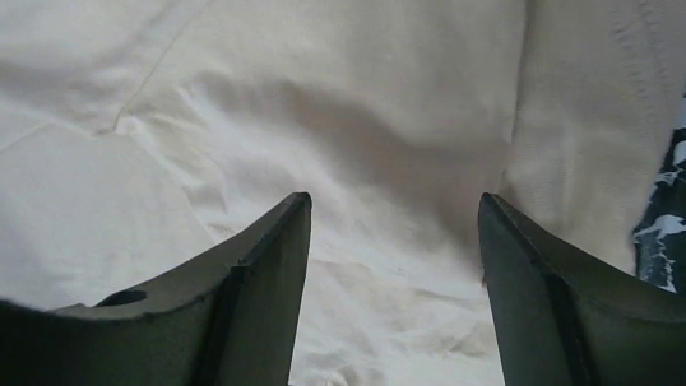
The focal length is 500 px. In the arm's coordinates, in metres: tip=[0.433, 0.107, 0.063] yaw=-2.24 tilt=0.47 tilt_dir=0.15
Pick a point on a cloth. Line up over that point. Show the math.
Cloth: pixel (398, 24)
Where the gripper would land: (441, 121)
Offset right in the image ≈ -0.016 m
Offset up in the image ≈ 0.037 m
Image right, in the arm's axes = (cos(yaw), sin(yaw)) = (cos(-2.24), sin(-2.24)) = (-0.620, -0.784)
Image up, in the arm's axes = (-sin(yaw), cos(yaw)) = (0.784, -0.620)
Move = offset right · image right + offset up · image up = -0.016 · (-0.620, -0.784) + 0.037 · (0.784, -0.620) = (0.039, -0.010) m
Goal = tip + move = (0.433, 0.107) + (0.039, -0.010) = (0.472, 0.097) m
Distance to move = √(0.039² + (-0.010)²) = 0.040 m
Lined up already (within 0.02 m)? 0.040 ≥ 0.02, so no
